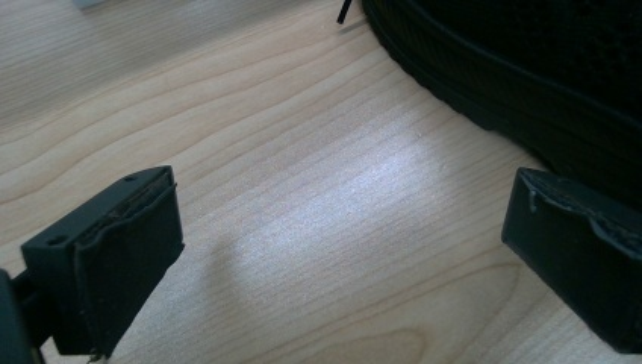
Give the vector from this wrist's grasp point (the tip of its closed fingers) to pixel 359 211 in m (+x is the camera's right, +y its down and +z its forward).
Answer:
(0.004, 0.009, 0.008)

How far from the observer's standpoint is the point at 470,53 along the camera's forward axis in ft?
0.383

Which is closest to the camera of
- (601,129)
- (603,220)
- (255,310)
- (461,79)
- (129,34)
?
(603,220)

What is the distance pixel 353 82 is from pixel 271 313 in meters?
0.099

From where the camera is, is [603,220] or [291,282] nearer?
[603,220]

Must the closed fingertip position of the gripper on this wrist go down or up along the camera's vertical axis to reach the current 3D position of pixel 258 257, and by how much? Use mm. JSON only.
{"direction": "down", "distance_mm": 24}

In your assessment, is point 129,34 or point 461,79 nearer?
point 461,79

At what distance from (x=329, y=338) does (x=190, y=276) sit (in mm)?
51

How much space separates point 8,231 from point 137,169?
0.048m

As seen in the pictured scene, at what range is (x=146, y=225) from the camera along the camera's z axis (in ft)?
0.243

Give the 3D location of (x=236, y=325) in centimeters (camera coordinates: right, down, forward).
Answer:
(-2.7, 4.6, 10.4)

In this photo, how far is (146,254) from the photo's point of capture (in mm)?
74

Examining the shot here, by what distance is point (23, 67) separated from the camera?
5.92 inches

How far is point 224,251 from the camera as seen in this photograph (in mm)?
114

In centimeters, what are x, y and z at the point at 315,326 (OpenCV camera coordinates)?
(-0.2, 4.6, 10.4)

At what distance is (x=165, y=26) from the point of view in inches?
6.31

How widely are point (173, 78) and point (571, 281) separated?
157 mm

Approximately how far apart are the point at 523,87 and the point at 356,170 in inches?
2.46

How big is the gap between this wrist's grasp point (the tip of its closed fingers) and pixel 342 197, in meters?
0.011

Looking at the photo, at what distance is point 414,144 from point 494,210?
3.8cm

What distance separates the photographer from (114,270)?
6.4 centimetres

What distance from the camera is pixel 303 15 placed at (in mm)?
162

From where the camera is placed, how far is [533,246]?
7.7cm

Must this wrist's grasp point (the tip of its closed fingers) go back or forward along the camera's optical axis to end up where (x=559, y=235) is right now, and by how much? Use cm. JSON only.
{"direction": "back", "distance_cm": 4.2}

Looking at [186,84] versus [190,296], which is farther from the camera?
[186,84]

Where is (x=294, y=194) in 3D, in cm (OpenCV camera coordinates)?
(-1.0, 0.5, 12.3)

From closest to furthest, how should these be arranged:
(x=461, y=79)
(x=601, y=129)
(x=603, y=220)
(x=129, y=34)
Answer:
(x=603, y=220) < (x=601, y=129) < (x=461, y=79) < (x=129, y=34)
